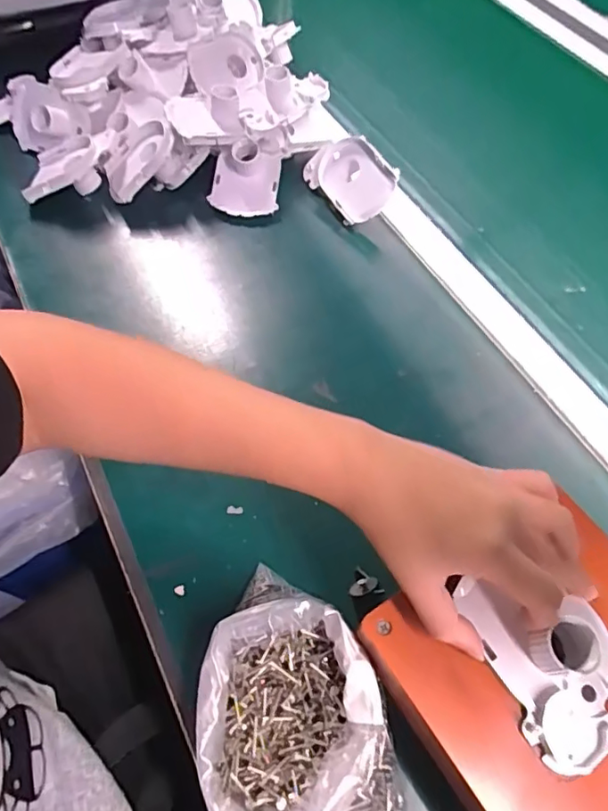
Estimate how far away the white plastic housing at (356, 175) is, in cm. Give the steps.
Endpoints: (323, 146), (383, 209)
True size ~ 9.0 cm
Size in pixels = sqrt((383 - 323)**2 + (209 - 146)**2) = 87 px
Focal length ~ 530 px
Depth = focal length * true size / size in pixels = 530 * 9.0 / 87 = 54.8 cm
